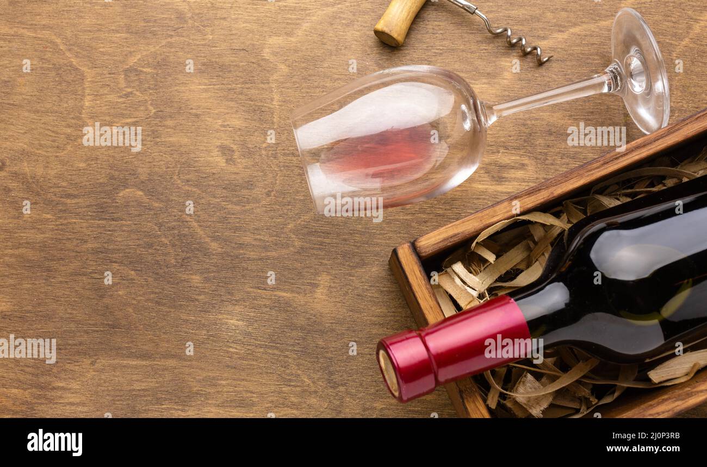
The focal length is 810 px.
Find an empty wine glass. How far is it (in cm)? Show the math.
Pixel: (447, 120)
Edges: (303, 160), (662, 67)
Size in pixels = sqrt((662 - 303)^2 + (160 - 67)^2) = 371 px
True size ≈ 19.3 cm
Distance = focal length * true size / size in pixels = 810 * 19.3 / 371 = 42.1 cm
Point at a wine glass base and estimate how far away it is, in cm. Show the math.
Pixel: (641, 71)
Edges: (624, 7), (655, 129)
Size in pixels = sqrt((655 - 624)^2 + (129 - 7)^2) = 126 px
True size ≈ 7.3 cm
Distance = focal length * true size / size in pixels = 810 * 7.3 / 126 = 46.9 cm
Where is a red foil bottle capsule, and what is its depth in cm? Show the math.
Pixel: (449, 348)
Edges: (384, 377), (522, 313)
Size in pixels = sqrt((522 - 384)^2 + (377 - 313)^2) = 152 px
True size ≈ 6.8 cm
Distance = focal length * true size / size in pixels = 810 * 6.8 / 152 = 36.2 cm
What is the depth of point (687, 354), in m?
0.424
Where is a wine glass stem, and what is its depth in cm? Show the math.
Pixel: (559, 93)
Edges: (485, 114), (621, 75)
Size in pixels = sqrt((621 - 485)^2 + (114 - 75)^2) = 141 px
True size ≈ 8.2 cm
Distance = focal length * true size / size in pixels = 810 * 8.2 / 141 = 47.1 cm
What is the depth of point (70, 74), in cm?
49.8
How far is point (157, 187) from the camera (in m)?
0.492
